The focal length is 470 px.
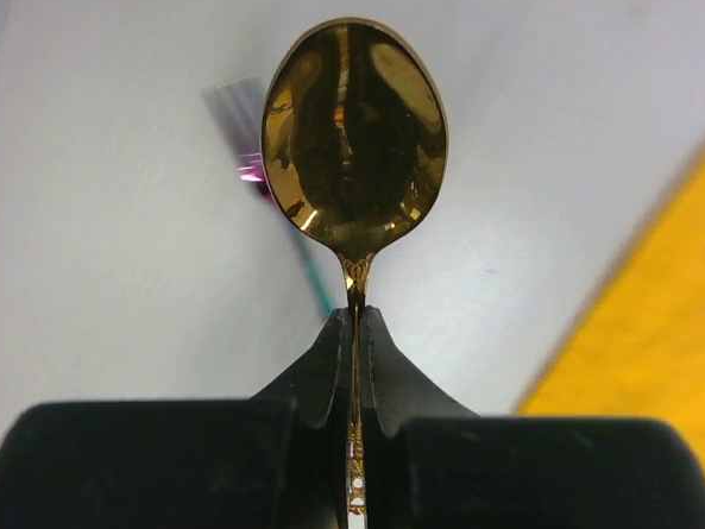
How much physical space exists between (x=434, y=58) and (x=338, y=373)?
185 mm

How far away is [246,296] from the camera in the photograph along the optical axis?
0.259 metres

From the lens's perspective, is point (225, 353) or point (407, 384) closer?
point (407, 384)

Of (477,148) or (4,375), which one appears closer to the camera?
(477,148)

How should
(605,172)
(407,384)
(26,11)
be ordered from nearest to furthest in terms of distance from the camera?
(407,384) < (26,11) < (605,172)

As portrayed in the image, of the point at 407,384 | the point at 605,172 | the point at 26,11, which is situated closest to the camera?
the point at 407,384

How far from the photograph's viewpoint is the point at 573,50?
227 mm

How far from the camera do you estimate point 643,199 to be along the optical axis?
10.08 inches

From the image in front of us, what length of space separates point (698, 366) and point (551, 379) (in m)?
0.098

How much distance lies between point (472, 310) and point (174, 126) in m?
0.190

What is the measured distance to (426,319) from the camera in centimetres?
27.2

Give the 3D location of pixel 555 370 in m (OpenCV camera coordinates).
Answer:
(0.127, 0.066, 0.290)

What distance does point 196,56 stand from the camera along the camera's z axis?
21.6 cm

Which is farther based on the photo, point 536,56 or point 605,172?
point 605,172

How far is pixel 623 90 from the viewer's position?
9.26 inches

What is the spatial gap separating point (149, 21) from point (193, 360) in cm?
17.8

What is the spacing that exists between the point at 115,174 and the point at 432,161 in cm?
17.6

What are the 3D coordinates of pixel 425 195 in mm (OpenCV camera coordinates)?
(20, -19, 129)

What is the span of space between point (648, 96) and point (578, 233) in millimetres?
78

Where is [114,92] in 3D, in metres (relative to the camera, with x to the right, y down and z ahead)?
(-0.113, -0.082, 0.218)

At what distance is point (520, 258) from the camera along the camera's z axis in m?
0.263

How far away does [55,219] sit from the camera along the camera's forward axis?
237 mm

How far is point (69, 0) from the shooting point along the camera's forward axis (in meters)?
0.204
